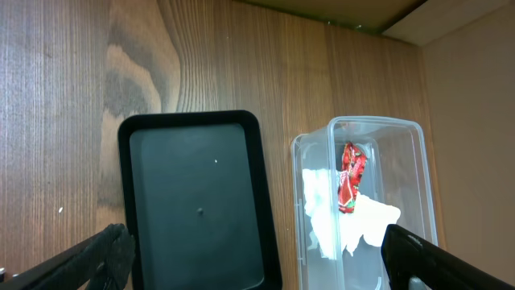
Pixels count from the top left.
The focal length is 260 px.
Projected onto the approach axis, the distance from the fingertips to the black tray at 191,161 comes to 259 millimeters.
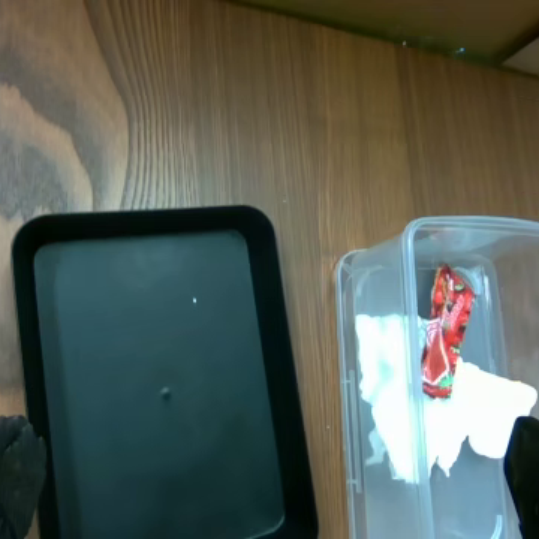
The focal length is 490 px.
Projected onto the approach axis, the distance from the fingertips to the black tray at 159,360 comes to 234 millimeters.
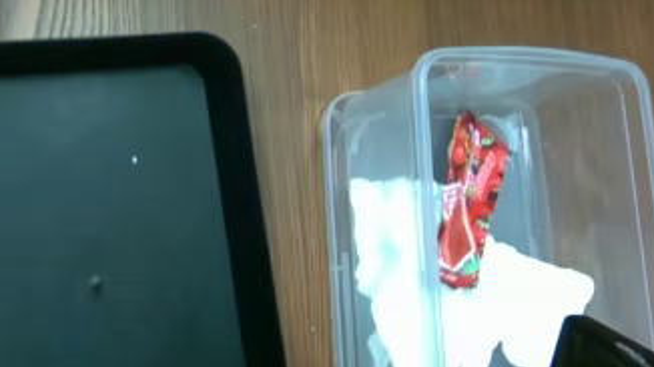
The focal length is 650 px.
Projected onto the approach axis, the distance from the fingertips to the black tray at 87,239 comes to 235 millimeters.
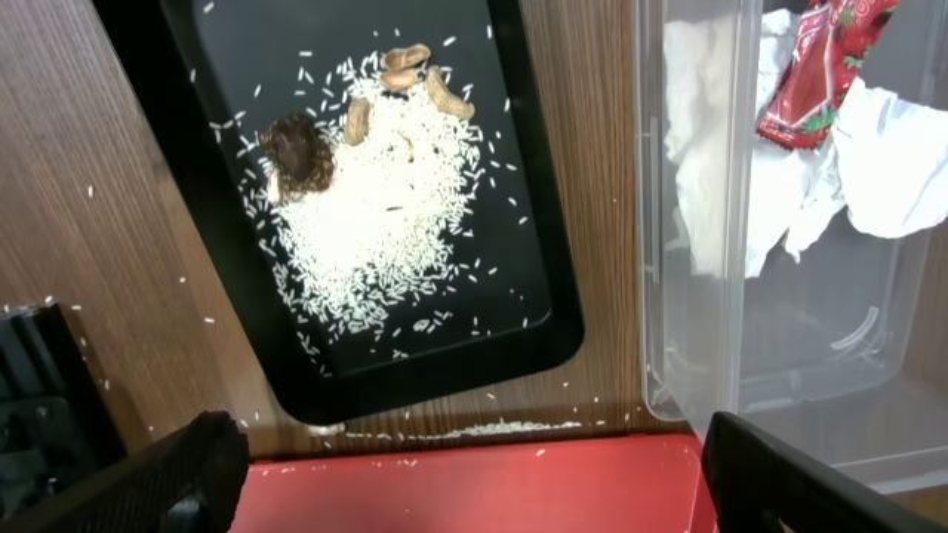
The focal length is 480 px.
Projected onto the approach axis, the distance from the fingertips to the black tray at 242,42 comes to 213 millimeters.
